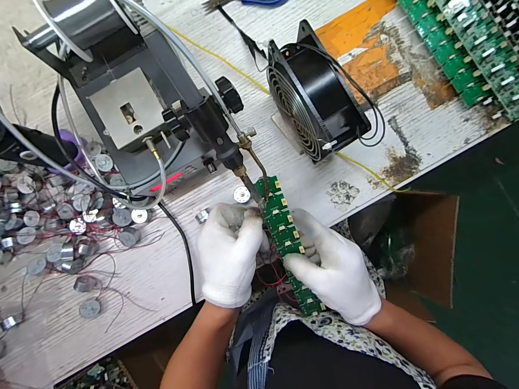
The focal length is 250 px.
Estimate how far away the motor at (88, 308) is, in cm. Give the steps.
Endpoints: (78, 308), (101, 308)
Real size ≈ 3.2 cm
Size in the image = 101 − 78 = 23 px
Distance from the camera = focal length × real size ÷ size in the image = 250 × 3.2 ÷ 23 = 34.8 cm
